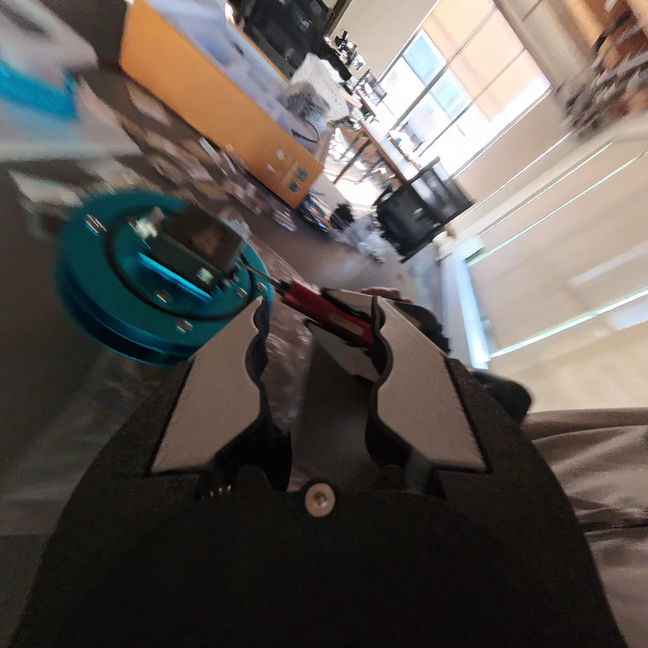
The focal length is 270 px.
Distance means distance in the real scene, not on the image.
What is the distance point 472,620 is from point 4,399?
21.2cm

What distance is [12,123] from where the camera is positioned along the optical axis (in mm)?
218

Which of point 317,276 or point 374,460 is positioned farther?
point 317,276

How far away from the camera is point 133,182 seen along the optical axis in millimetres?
271

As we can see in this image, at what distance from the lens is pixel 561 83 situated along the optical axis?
4257mm

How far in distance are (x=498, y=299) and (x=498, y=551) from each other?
3.541 m

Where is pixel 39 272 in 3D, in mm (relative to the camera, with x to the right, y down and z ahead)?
(-188, -34, 180)

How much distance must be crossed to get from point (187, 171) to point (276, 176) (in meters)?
0.146

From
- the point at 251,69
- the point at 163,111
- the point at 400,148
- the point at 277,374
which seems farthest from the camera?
the point at 400,148

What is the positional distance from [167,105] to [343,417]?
48.5cm

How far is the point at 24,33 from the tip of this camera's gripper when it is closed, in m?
0.432

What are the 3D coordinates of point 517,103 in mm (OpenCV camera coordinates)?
(3334, -3793, 4675)

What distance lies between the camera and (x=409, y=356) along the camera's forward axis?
0.306 feet

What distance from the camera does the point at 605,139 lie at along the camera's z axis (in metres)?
3.983

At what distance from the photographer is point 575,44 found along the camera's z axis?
3956 mm

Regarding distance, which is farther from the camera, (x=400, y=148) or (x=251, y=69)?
(x=400, y=148)

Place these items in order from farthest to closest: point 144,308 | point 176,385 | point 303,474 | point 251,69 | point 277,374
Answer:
point 251,69 → point 277,374 → point 303,474 → point 144,308 → point 176,385

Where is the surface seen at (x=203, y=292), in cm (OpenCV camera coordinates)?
(-7.2, -1.9, 16.2)

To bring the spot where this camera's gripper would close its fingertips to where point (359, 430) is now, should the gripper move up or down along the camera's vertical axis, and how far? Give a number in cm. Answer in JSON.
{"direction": "down", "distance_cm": 13.6}

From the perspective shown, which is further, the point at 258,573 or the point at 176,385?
the point at 176,385

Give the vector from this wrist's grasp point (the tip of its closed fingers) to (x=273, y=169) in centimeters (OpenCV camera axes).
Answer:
(-7.9, -23.0, 27.7)

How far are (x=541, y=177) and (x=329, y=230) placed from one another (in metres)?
6.202

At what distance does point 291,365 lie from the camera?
28.6cm

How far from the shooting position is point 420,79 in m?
4.949

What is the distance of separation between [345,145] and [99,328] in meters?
5.195

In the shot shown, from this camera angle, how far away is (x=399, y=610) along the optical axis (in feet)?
0.129

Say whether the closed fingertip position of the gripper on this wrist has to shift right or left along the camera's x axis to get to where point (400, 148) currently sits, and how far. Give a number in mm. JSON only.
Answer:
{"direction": "right", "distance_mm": 962}
